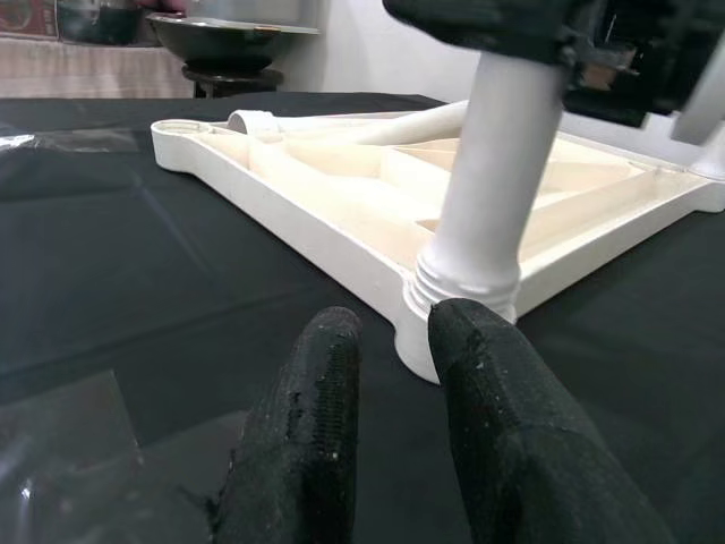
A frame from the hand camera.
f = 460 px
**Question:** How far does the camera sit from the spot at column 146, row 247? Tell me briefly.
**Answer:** I'd say 31.6 cm.

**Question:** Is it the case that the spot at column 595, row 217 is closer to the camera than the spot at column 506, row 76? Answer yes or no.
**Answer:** no

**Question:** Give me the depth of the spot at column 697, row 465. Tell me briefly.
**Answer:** Depth: 20.1 cm.

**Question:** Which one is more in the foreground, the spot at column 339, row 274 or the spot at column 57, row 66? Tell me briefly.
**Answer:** I'd say the spot at column 339, row 274.

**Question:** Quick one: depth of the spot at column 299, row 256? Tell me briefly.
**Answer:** It's about 31.7 cm away.

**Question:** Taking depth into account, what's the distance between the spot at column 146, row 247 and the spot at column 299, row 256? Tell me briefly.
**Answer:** They're about 10.2 cm apart.

